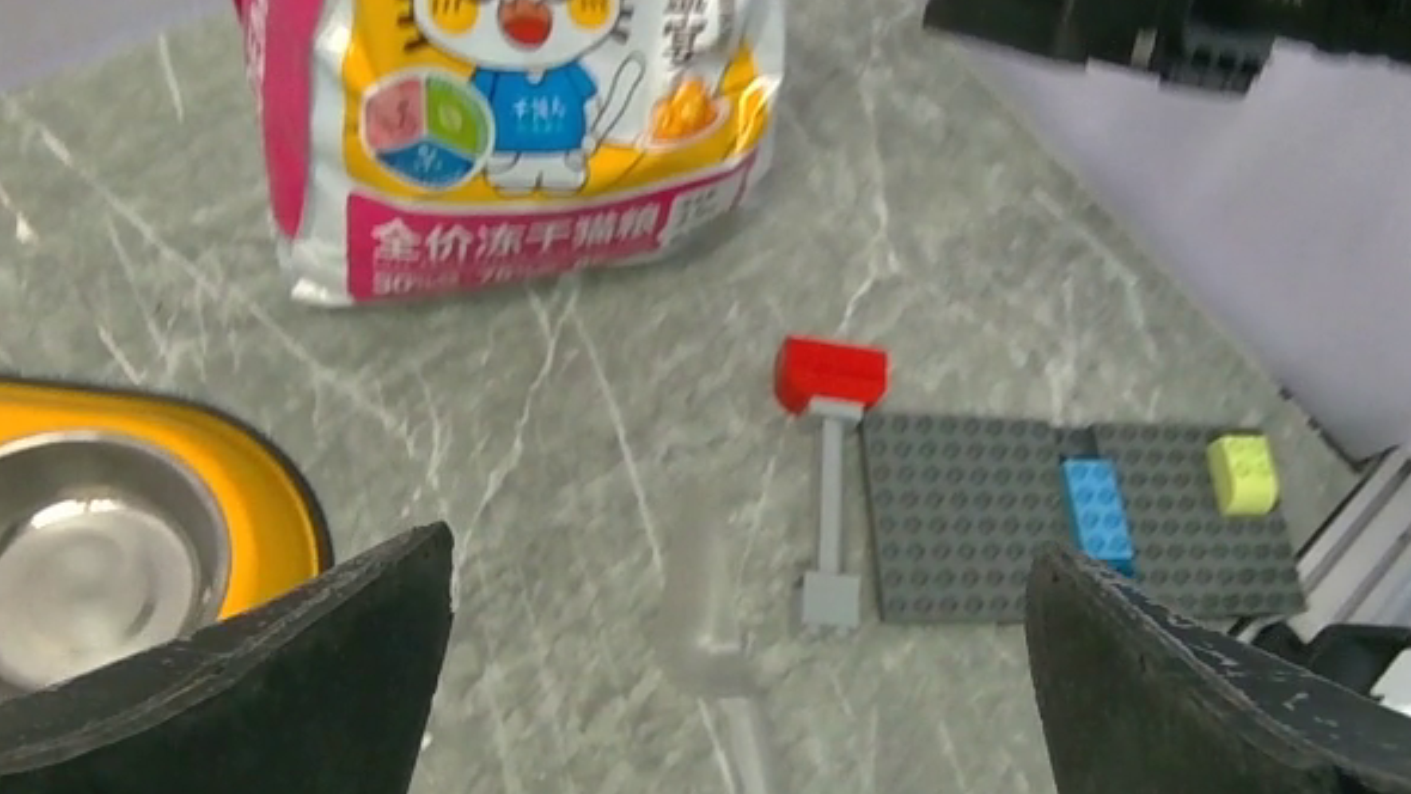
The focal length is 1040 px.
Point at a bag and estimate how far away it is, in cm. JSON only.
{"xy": [510, 8], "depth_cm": 46.8}
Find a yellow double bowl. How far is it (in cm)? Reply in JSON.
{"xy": [25, 522], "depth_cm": 49.1}
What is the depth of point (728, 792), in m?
0.542
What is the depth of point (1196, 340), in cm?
74.7
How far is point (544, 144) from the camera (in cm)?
50.1
